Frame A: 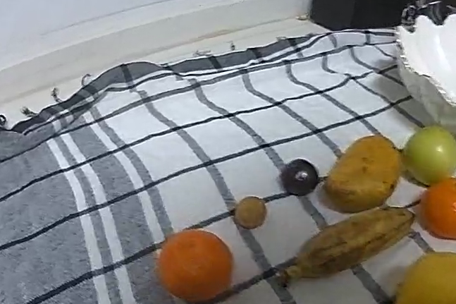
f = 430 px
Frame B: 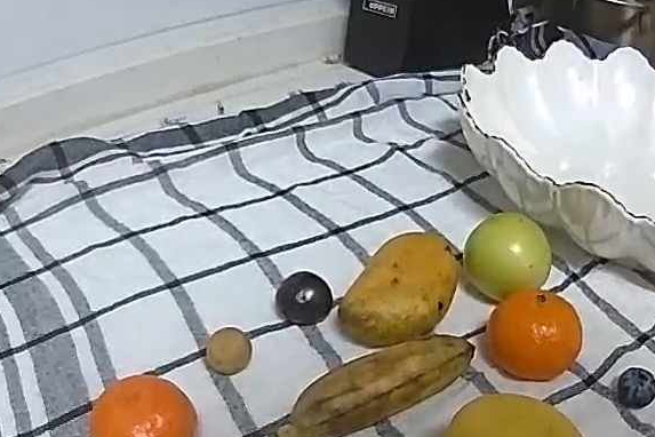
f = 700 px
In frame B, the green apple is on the right.
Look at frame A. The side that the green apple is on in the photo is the right.
